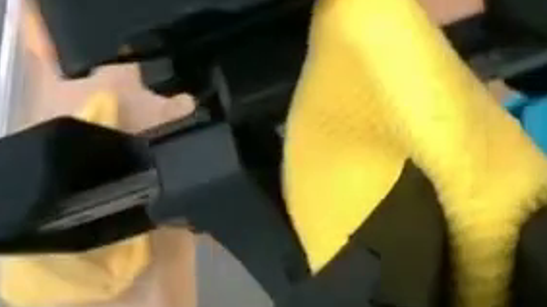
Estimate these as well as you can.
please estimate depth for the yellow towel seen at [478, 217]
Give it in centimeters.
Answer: 8.0 cm
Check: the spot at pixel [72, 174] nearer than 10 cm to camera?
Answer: nope
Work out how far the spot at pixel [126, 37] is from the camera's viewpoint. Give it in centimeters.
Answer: 12.7 cm
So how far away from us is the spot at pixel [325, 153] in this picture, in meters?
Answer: 0.123 m
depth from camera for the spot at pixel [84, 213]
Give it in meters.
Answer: 0.183 m
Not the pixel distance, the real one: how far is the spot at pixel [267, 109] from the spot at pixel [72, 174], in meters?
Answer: 0.057 m
